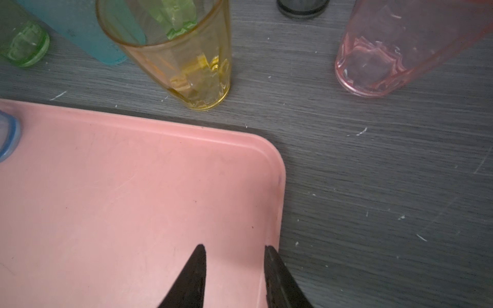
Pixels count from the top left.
In this camera frame, the fingers aim at the pink tumbler once they move up.
For the fingers to line up with the pink tumbler, the hand should shift 10.0 centimeters right.
I need to move sideways to line up with the salmon-pink tray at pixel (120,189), and the move is 11.3 centimeters left.
Along the tool axis, the pink tumbler sits beyond the tool tip by 5.9 centimeters.
The remaining forward travel before the fingers are even with the salmon-pink tray is 7.7 centimeters.
